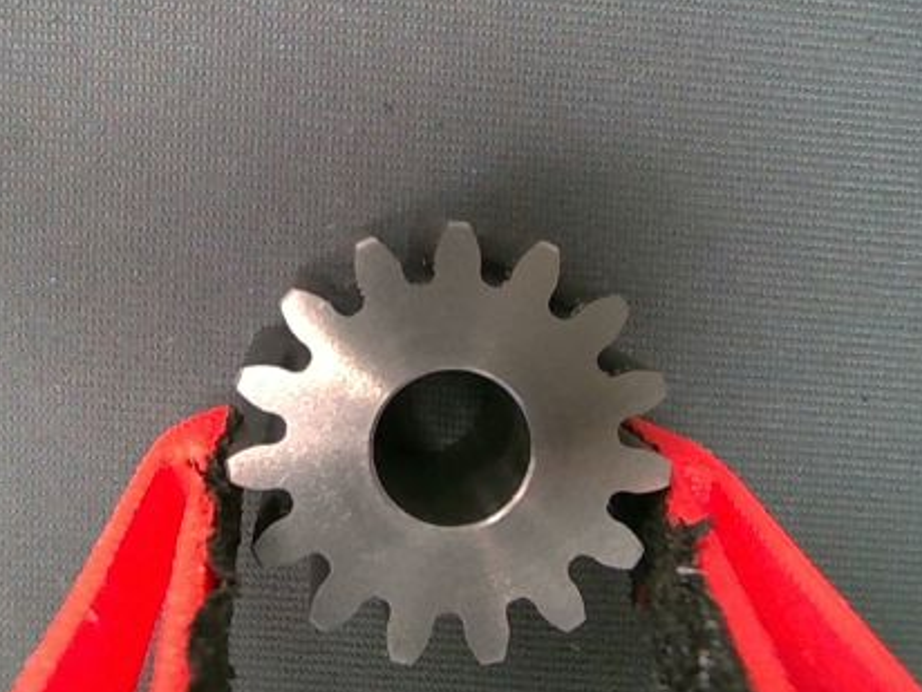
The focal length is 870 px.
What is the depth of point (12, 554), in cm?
9.9
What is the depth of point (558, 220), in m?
0.100
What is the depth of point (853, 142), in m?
0.102
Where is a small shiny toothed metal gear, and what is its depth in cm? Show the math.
Location: (390, 549)
Opposite edges: (448, 227), (448, 612)
Apparent span = 612 - 227 = 385 px
True span ≈ 3.6 cm
Distance from the camera = focal length · true span / apparent span = 870 · 3.6 / 385 = 8.1 cm
